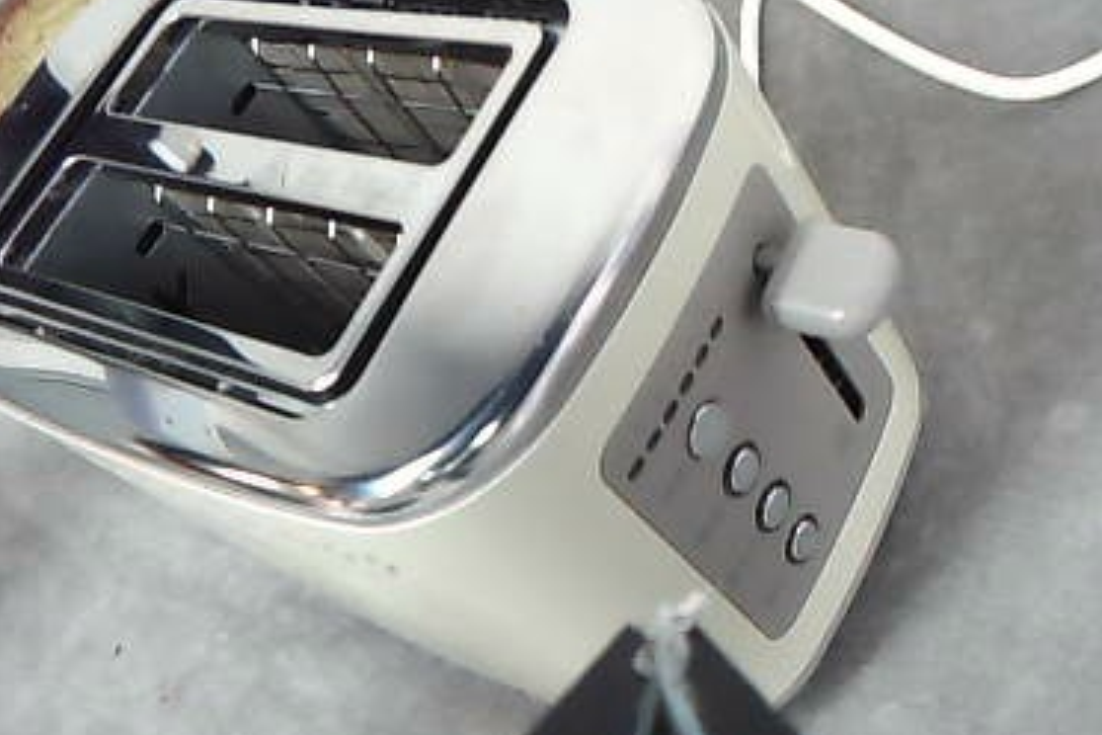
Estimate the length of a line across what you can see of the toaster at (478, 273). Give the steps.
Actual span ~ 29.4 cm
Endpoints: (61, 36), (891, 508)
Span in pixels = sqrt((891 - 61)**2 + (508 - 36)**2) = 955 px
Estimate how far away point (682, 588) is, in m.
0.325
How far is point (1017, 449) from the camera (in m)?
0.414
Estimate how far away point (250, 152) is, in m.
0.341
